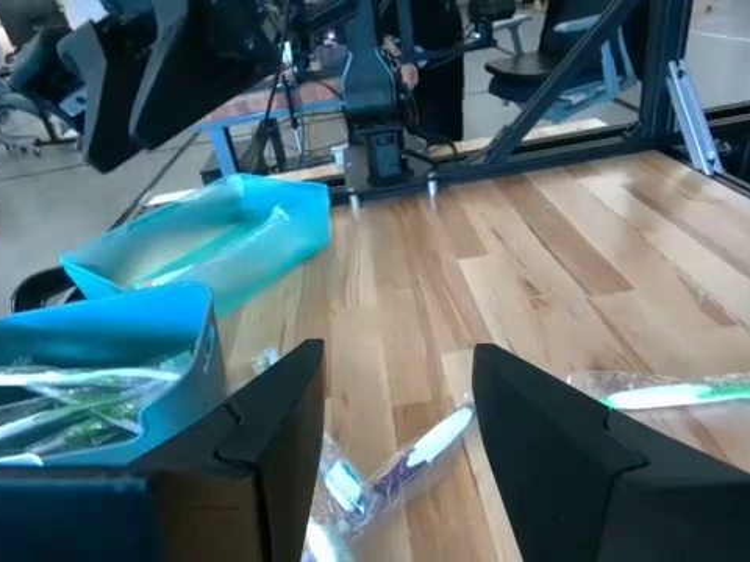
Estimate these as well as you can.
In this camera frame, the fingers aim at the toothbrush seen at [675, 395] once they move down.
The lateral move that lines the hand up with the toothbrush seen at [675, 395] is 196 mm right.
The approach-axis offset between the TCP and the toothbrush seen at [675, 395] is 184 mm.
